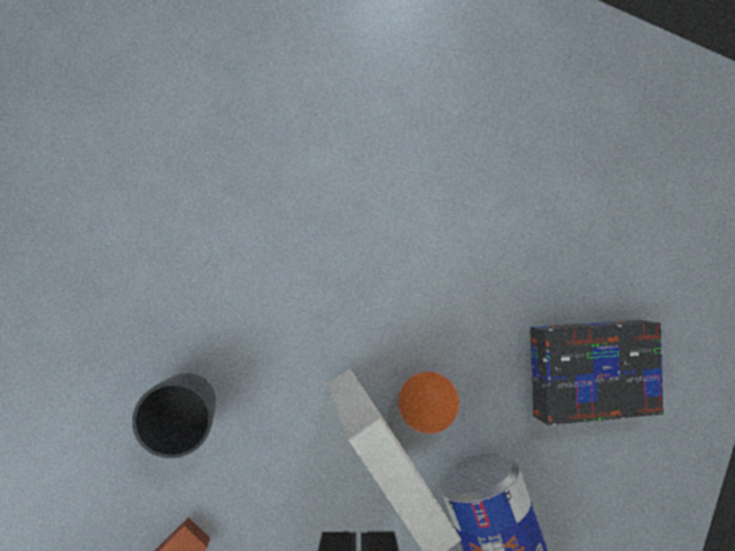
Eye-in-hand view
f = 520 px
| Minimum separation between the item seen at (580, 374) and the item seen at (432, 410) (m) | 0.077 |
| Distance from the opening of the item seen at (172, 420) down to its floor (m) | 0.049 |
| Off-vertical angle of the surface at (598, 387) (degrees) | 90 |
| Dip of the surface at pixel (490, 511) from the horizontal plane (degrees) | 13 |
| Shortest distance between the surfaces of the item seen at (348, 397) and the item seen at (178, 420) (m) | 0.088 |
